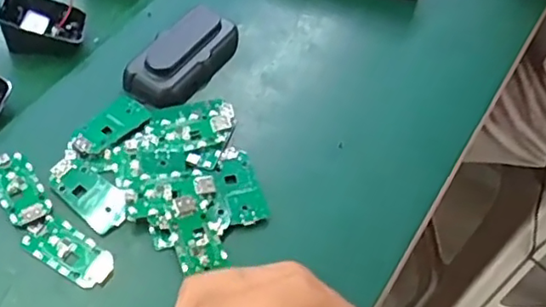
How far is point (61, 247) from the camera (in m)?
0.393
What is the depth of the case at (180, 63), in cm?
48.5
